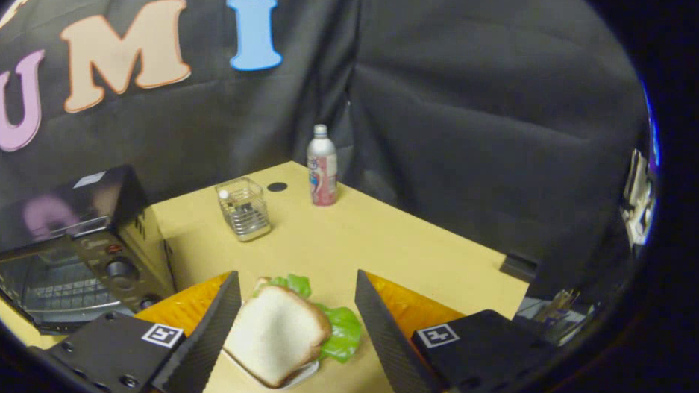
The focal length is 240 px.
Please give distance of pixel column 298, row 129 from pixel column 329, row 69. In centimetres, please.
28.6
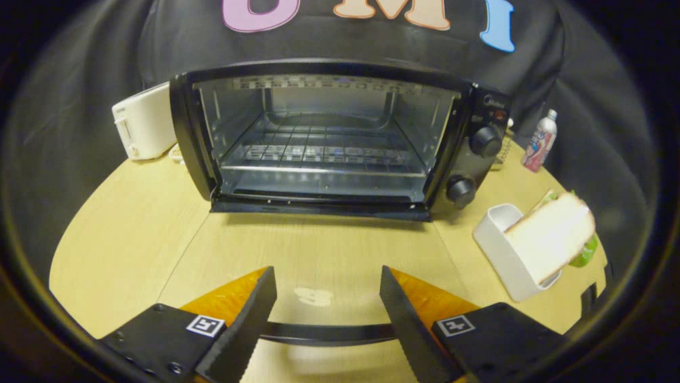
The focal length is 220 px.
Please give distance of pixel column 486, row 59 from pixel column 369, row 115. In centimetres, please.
59.9
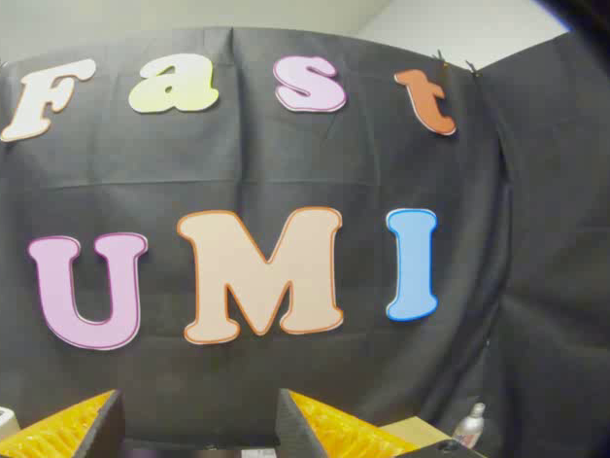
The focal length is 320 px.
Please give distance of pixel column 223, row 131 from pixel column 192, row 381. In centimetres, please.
66.7
